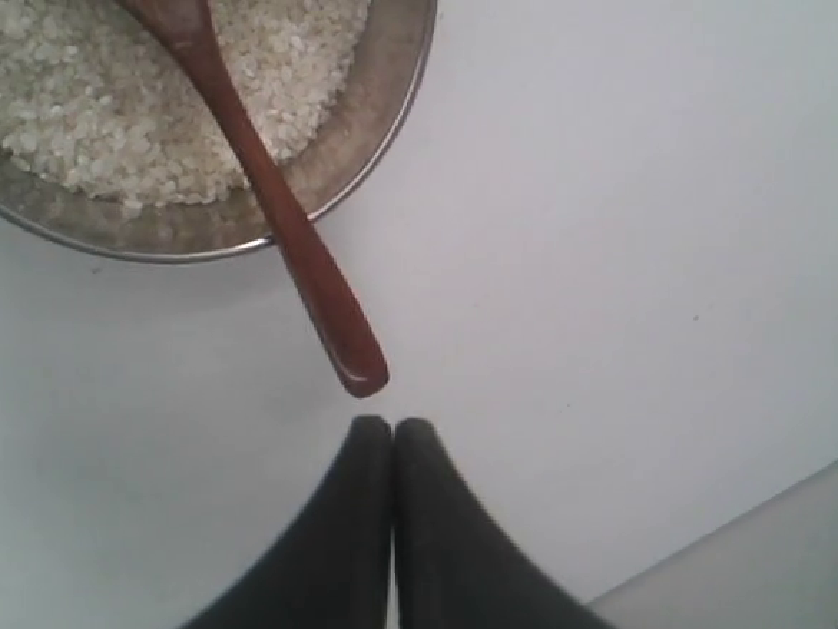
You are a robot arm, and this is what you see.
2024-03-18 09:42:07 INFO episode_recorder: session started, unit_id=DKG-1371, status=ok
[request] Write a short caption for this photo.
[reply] A wooden utensil rests in a metal bowl of white grains as a dark gripper hovers nearby.
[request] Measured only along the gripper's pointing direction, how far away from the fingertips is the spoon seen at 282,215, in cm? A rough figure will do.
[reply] 9
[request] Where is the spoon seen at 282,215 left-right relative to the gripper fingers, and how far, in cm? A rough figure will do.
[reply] left: 3
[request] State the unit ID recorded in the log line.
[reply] DKG-1371
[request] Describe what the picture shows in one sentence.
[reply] A robot gripper is positioned over a white surface near the handle end of a reddish-brown wooden utensil, which leans on the rim of a round metal container filled with rice-like grains.
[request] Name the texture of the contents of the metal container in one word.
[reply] Grainy
